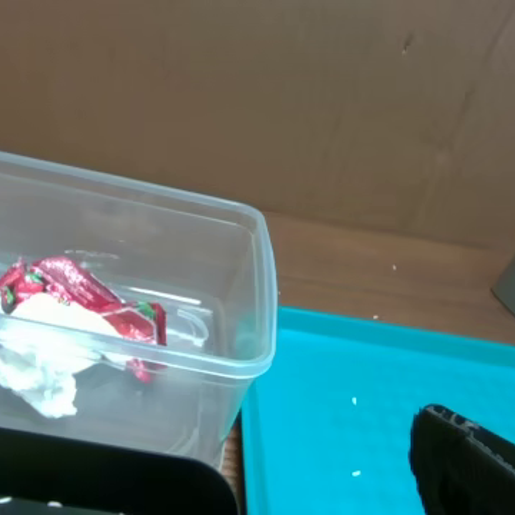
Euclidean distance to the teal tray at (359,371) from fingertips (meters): 0.316
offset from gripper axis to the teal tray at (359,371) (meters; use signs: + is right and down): [0.136, 0.174]
